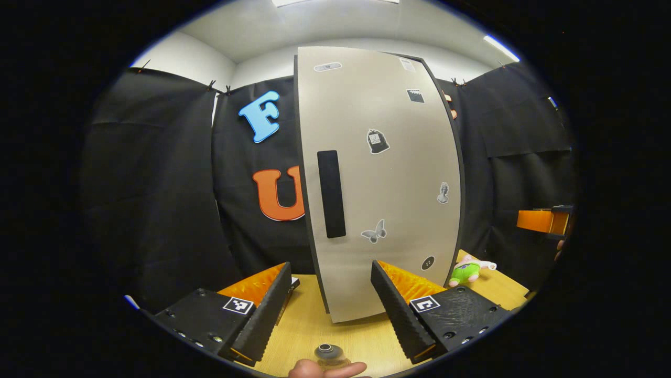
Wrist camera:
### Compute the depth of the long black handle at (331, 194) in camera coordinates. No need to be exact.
12 inches.

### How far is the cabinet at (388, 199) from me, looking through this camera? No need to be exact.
13 inches.

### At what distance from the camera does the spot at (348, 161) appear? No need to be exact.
12 inches.

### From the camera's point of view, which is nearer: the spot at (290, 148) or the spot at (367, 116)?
The spot at (367, 116).

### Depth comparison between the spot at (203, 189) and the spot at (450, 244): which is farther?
The spot at (203, 189).

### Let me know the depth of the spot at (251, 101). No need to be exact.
31 inches.

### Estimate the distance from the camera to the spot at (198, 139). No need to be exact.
25 inches.

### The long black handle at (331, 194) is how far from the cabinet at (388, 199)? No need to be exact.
4 inches.

